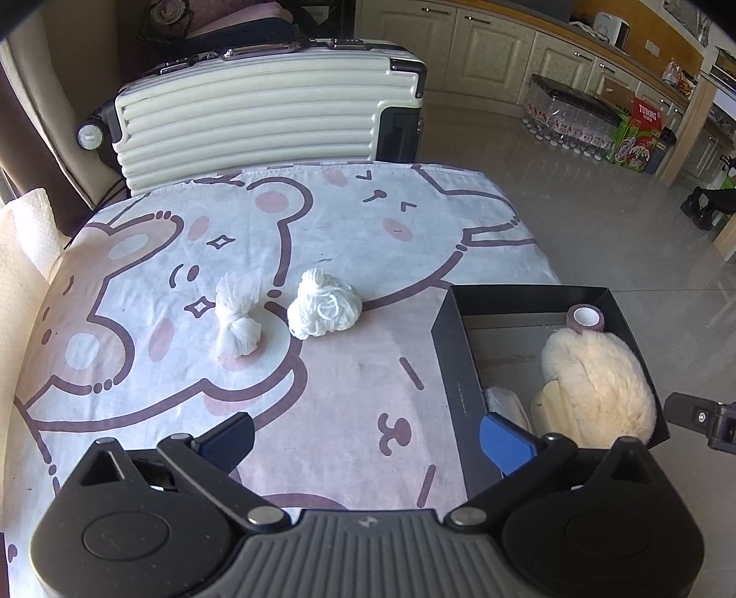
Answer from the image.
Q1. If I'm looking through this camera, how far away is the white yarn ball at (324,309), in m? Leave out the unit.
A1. 0.298

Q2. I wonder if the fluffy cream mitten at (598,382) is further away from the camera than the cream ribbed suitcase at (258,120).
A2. no

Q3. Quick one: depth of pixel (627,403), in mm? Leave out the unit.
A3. 227

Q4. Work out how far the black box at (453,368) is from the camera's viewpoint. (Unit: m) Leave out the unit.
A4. 0.279

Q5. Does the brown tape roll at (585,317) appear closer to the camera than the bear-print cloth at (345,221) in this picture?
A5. yes

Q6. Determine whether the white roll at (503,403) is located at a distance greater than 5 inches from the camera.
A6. yes

